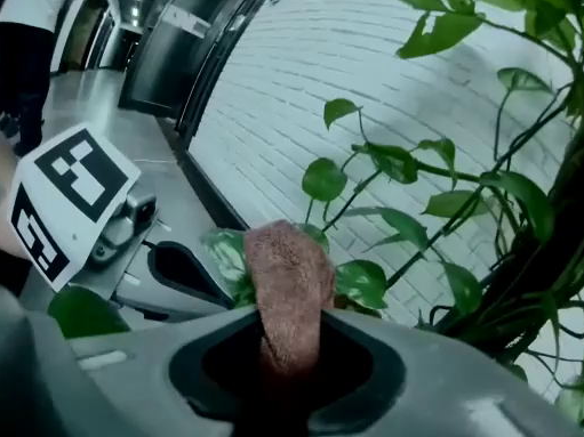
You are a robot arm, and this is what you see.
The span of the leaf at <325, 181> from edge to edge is 4.4 centimetres.
